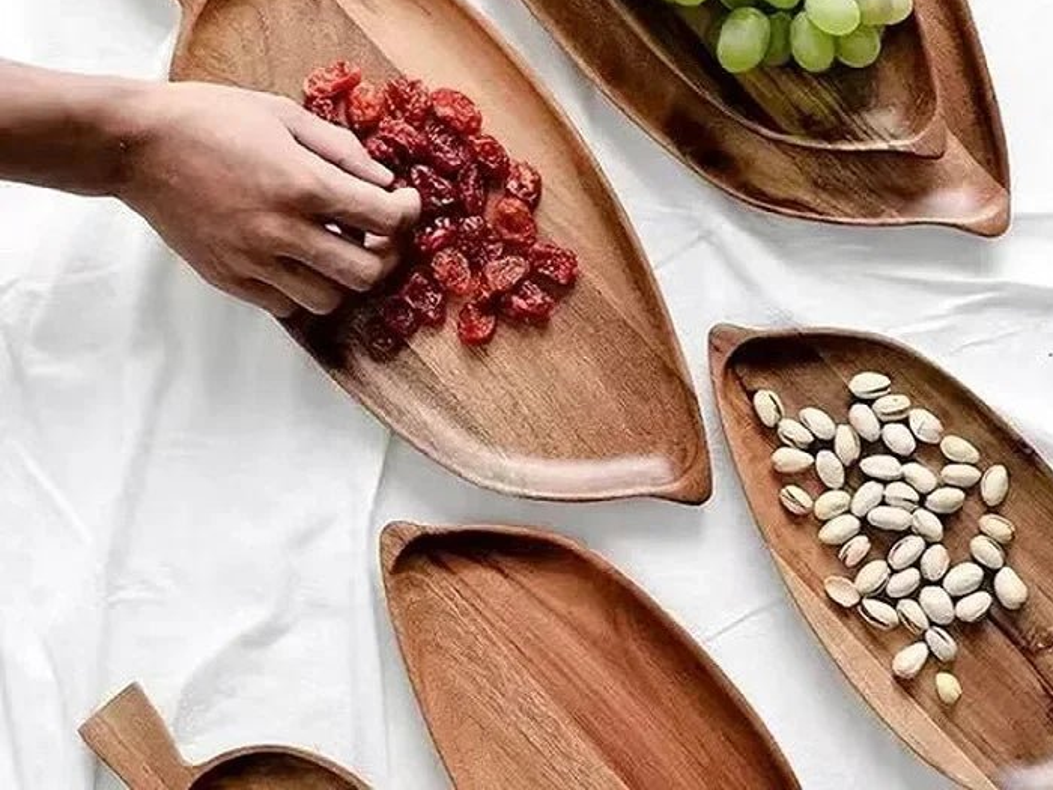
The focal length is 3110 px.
<question>What is the maximum extent of the pile of pistachio near (897, 516) (feet)?</question>
<answer>0.5</answer>
<question>How far is the pile of dried cranberries near (453, 211) from me, looking through this camera (feet)?</question>
<answer>4.2</answer>
<question>For my lab report, what is the width of the pile of pistachio near (897, 516) (feet)?</question>
<answer>0.3</answer>
<question>Width of the pile of dried cranberries near (453, 211) please. Measure in feet.</question>
<answer>0.3</answer>
